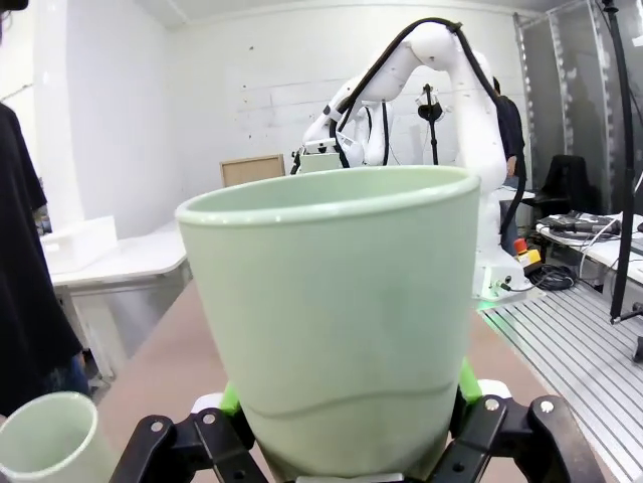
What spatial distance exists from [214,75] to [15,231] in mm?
3287

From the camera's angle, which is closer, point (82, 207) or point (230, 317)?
point (230, 317)

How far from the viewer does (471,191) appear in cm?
6.9

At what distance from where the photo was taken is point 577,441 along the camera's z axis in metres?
0.067

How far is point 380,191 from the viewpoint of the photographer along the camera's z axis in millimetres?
128

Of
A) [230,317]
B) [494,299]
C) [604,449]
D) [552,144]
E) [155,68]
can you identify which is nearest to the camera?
[230,317]

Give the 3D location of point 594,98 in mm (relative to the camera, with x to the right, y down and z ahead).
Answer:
(2438, -1372, 2445)

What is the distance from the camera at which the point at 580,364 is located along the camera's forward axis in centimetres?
57.1

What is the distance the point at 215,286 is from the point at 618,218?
1.578m

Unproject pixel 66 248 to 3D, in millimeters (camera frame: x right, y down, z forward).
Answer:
(-993, -8, 1160)

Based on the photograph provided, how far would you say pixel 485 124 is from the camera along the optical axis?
2.486 feet

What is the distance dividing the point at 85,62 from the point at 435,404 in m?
2.336

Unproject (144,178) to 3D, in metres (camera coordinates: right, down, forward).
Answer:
(-1.349, -0.534, 2.463)

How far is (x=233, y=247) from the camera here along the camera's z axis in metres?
0.063

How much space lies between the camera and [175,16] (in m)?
2.794

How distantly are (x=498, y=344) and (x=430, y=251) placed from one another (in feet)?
1.631

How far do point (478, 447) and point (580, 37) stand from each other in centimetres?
388.1

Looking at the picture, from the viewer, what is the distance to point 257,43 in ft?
10.614

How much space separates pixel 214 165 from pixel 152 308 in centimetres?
173.5

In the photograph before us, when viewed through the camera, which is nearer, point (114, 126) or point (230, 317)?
point (230, 317)

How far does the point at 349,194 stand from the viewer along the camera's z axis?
133mm

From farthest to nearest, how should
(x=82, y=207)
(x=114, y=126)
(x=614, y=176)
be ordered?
(x=614, y=176), (x=114, y=126), (x=82, y=207)

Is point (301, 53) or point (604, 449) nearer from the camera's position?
point (604, 449)
